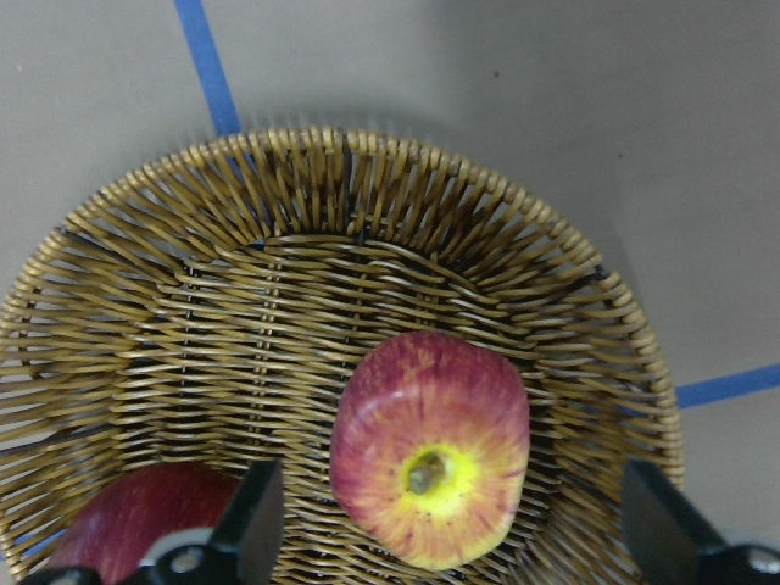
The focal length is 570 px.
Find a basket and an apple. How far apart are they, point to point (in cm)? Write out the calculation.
Basket: at (196, 316), depth ≈ 22.2 cm
Apple: at (429, 439), depth ≈ 16.2 cm
Difference across the image ≈ 9.4 cm
Depth difference = 22.2 − 16.2 = 6.0 cm
Straight-line distance = √(difference across the image² + depth difference²) = √(9.4² + 6.0²) = 11.2 cm
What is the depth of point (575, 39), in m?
0.20
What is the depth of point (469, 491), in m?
0.16
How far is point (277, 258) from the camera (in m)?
0.21
